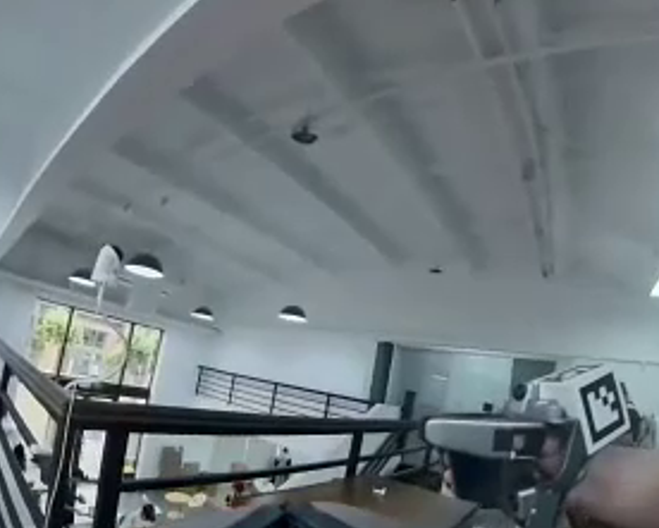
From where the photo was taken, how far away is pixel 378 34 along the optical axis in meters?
2.519

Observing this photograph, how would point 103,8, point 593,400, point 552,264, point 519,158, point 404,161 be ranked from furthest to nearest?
point 552,264, point 404,161, point 519,158, point 103,8, point 593,400

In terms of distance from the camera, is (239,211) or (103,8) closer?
(103,8)

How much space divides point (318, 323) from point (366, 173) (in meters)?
3.239

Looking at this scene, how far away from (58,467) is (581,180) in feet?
14.388

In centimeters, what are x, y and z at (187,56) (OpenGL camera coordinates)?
(-46.6, 73.9, -112.9)

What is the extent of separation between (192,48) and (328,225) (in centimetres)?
479.5

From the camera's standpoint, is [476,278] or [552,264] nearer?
[552,264]

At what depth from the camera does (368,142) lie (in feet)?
12.611

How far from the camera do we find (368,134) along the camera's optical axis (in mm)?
3721

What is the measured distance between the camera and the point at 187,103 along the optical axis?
3.485 meters

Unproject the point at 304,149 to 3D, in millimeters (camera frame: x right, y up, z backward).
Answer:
(-269, 1325, -4121)

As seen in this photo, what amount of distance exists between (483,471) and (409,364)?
6.555 m

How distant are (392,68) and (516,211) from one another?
2634 mm

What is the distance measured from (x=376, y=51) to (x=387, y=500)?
2965mm

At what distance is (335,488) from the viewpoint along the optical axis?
4.724 ft

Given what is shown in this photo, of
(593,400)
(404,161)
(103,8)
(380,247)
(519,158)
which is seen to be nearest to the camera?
(593,400)

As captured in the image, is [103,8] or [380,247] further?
[380,247]

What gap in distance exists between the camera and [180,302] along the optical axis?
6418 mm

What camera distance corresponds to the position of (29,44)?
2.546m

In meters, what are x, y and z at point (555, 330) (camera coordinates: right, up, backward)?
(3.591, -0.951, -5.276)

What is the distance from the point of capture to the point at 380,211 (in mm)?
5274

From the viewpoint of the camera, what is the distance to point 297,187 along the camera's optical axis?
493.4cm
